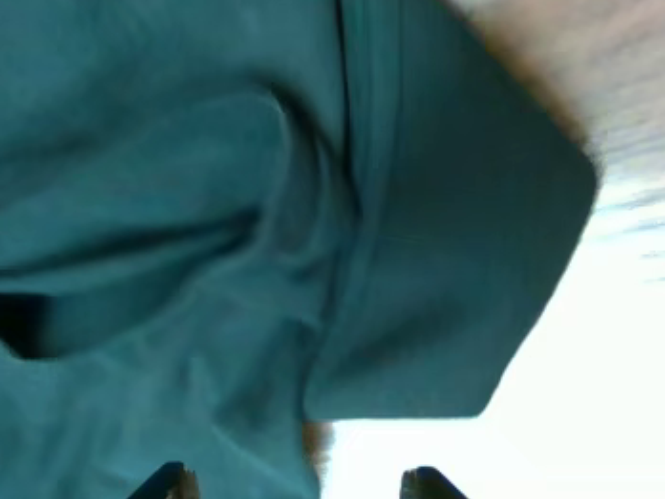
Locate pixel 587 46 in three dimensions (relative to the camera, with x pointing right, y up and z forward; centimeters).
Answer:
(6.0, 4.7, 15.0)

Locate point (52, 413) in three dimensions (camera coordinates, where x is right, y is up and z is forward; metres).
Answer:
(-0.114, -0.067, 0.242)

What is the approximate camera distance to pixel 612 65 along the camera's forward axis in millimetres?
152

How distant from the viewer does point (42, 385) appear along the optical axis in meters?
0.235

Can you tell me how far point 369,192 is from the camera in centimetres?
17.3

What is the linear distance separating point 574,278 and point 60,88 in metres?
0.158

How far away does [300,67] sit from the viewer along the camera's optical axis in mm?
160

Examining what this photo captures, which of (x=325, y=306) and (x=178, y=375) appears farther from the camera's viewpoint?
(x=178, y=375)

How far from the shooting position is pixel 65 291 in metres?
0.204

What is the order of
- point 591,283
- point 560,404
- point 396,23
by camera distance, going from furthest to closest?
point 560,404, point 591,283, point 396,23

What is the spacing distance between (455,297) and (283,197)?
59 mm

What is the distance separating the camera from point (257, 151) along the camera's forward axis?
0.571ft

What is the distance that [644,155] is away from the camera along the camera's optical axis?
160 mm

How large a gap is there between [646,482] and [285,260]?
0.146 metres

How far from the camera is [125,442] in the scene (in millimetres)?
238

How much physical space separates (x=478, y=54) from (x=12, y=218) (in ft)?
0.489

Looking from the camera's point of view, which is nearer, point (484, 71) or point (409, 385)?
point (484, 71)

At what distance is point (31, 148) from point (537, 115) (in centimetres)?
14.7

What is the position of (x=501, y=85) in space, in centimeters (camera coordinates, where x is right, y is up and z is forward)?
(4.1, 4.0, 15.7)

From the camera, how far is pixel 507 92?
15.7 cm

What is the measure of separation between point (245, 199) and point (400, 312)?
0.057 m

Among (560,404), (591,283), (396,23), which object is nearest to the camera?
(396,23)
